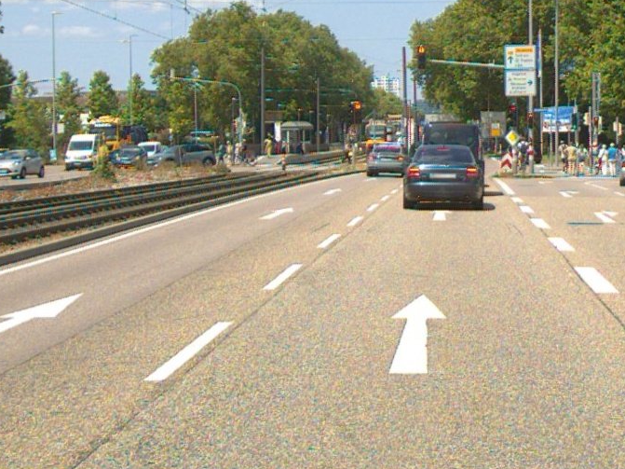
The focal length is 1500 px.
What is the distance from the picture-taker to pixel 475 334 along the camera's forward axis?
11.9 meters

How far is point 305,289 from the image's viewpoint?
1549 cm

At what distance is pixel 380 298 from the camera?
573 inches

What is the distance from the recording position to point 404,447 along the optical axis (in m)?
7.59

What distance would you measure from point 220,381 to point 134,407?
1071 mm

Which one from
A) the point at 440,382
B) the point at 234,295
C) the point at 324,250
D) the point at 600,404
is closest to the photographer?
the point at 600,404

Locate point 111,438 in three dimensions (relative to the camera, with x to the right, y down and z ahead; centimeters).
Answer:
(-102, 99, 794)

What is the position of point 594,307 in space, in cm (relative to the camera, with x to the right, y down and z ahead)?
(258, 64, 1365)

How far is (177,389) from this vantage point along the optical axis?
9436 millimetres

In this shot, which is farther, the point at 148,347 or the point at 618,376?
the point at 148,347

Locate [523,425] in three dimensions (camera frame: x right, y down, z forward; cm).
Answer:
(113, 98, 808)

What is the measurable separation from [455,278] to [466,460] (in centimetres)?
944

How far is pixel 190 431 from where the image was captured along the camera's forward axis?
26.4 ft

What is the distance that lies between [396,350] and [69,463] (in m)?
3.95

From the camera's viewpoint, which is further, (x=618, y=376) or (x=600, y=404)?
(x=618, y=376)

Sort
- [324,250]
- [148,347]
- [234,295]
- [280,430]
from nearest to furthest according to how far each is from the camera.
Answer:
[280,430], [148,347], [234,295], [324,250]

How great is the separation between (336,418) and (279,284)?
7.71 meters

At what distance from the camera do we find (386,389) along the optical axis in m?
9.38

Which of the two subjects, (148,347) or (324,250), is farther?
(324,250)

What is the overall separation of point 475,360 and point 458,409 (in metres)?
1.78

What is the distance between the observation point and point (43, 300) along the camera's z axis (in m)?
14.8

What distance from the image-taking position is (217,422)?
834cm

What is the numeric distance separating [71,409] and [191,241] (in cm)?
1450
